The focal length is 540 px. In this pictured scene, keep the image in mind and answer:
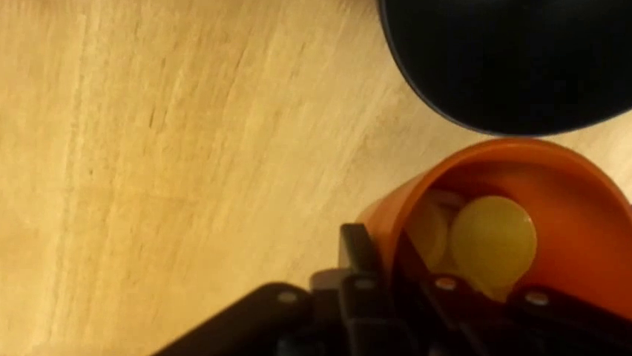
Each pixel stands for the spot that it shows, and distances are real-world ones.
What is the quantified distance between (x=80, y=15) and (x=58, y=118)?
0.183 ft

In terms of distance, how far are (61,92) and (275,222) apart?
148 millimetres

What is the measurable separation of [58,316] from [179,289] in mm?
83

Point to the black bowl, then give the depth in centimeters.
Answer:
(536, 67), 27.2 centimeters

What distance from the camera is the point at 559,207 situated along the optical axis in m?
0.19

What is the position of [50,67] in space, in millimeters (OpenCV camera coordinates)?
(-126, -52, 250)

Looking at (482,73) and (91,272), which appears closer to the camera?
(482,73)

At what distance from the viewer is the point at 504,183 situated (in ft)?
0.63

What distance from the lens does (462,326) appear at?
4.20 inches

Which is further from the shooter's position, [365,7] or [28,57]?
[365,7]

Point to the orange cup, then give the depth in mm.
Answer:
(592, 230), 183 mm

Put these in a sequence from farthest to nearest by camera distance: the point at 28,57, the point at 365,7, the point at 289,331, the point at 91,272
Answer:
the point at 91,272
the point at 365,7
the point at 28,57
the point at 289,331

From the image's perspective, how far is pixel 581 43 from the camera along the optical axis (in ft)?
0.89

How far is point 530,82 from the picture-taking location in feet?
0.88

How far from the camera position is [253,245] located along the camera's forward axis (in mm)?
352

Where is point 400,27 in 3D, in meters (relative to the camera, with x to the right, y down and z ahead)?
(0.035, -0.062, 0.231)

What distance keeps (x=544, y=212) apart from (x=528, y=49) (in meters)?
0.12

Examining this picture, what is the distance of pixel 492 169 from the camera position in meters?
0.19

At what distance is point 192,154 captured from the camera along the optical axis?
0.979 ft
